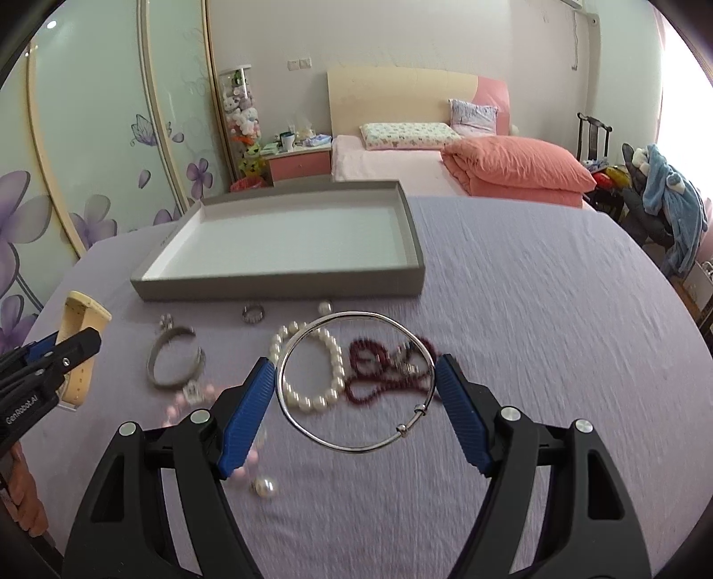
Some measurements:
Query: Would you say the lilac tablecloth at (x=557, y=321) or the spot at pixel (x=463, y=128) is farther from the camera?
Result: The spot at pixel (x=463, y=128)
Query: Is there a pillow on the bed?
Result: Yes, there is.
Query: How far is the spot at pixel (x=146, y=303) from me, looking through this camera?
Result: Approximately 0.263 metres
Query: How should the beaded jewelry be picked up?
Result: Gently, without tugging on the strand.
Query: I want to know how far the spot at pixel (x=297, y=116) is from the camera.
Result: Approximately 1.817 metres
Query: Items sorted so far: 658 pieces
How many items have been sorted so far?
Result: 658 pieces
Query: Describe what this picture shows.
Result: A black gripper with blue pads holds a thin silver ring over a cloth-covered surface with jewelry and an open tray on it, in a bedroom with a bed at the back.
